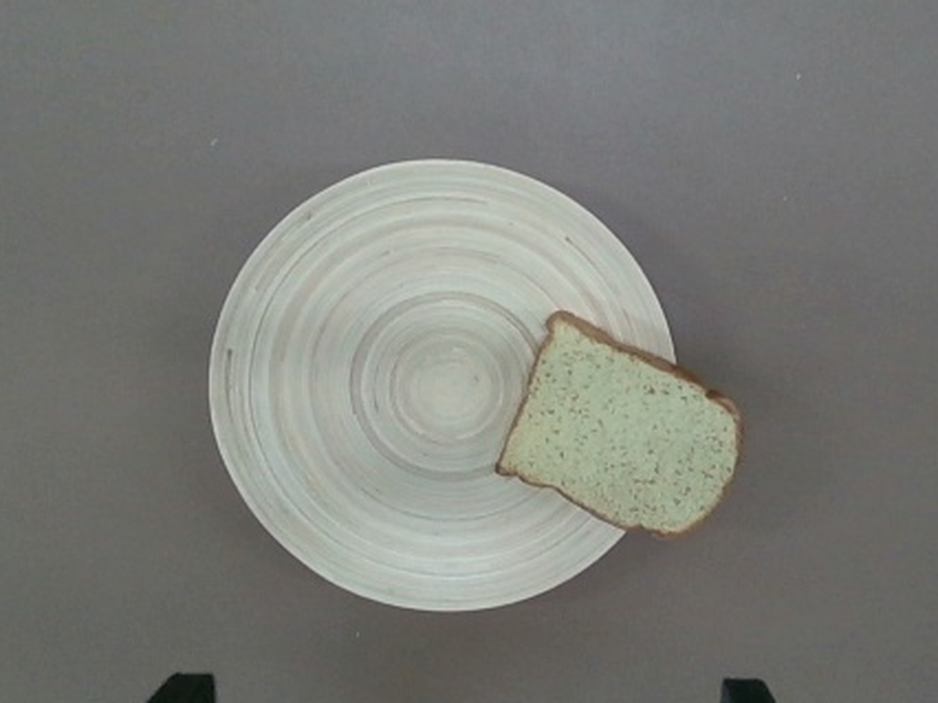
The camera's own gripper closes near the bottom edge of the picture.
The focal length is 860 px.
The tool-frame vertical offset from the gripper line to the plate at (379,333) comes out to 5.1 centimeters up.
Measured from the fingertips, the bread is 38.1 centimeters away.
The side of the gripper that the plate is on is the left.
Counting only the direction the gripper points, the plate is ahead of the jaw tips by 40.4 centimeters.
